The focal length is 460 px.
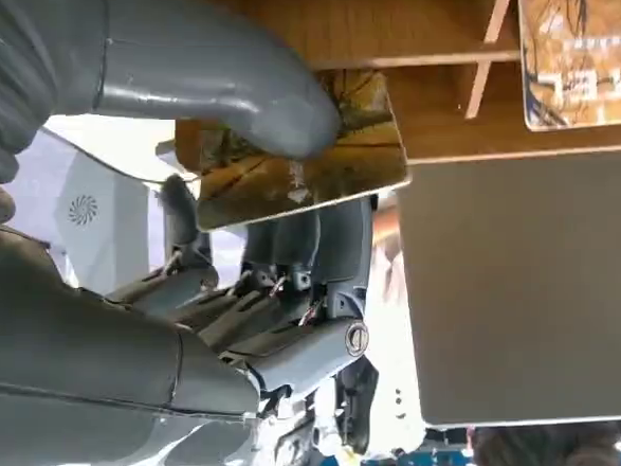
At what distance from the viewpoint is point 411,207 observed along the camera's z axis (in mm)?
292

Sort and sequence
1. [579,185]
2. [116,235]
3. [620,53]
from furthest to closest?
[116,235] → [579,185] → [620,53]

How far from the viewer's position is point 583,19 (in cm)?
12.5

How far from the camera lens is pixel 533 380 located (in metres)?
0.221

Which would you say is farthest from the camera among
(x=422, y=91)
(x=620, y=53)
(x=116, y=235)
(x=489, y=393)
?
(x=116, y=235)

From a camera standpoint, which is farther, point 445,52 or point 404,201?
point 404,201

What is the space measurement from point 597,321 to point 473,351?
6.6 cm

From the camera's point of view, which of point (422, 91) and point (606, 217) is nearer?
point (422, 91)

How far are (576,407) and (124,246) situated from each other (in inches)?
56.76

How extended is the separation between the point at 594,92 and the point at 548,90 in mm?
13

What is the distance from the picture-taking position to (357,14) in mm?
132

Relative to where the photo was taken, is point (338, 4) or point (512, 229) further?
point (512, 229)

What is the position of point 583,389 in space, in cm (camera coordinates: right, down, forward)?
(13.2, 7.6, 21.4)

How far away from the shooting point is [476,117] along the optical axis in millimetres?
154

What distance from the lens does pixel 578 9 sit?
4.91 inches

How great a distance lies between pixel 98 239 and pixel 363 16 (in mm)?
1450

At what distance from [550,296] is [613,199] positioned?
7.7cm

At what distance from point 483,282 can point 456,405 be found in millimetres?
71

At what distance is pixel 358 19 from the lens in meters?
0.131

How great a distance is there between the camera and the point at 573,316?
234mm

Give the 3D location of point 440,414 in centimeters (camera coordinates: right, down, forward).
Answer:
(6.4, 9.0, 22.2)

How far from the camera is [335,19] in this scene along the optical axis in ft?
0.431

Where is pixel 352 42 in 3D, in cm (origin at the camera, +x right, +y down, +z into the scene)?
(1.2, -5.4, 12.9)
